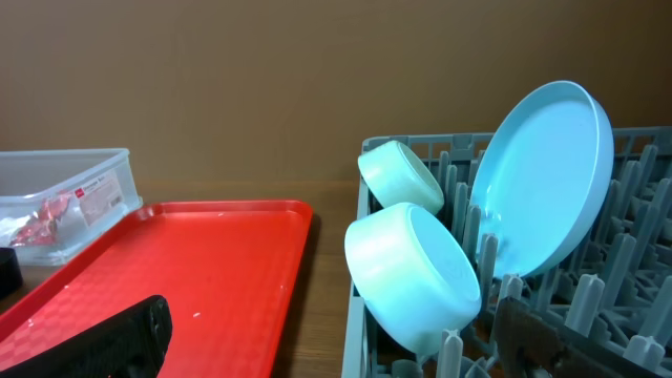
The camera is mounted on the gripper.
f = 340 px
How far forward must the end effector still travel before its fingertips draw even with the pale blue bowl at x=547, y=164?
approx. 0.227 metres
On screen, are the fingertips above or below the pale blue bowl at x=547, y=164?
below
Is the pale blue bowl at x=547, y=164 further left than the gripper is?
no
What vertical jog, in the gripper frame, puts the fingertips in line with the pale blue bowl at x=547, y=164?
down by 0.040 metres
